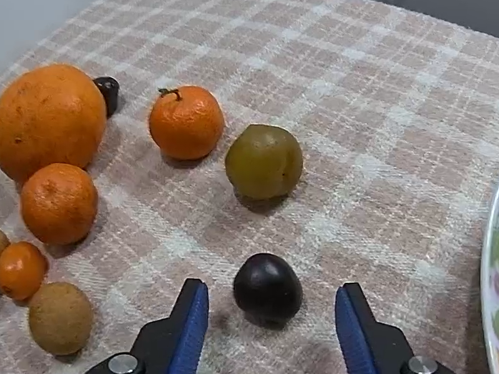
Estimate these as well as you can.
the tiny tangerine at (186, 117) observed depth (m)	0.173
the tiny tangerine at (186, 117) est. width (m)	0.037
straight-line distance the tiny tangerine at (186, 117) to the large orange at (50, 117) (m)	0.070
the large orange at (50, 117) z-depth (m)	0.167
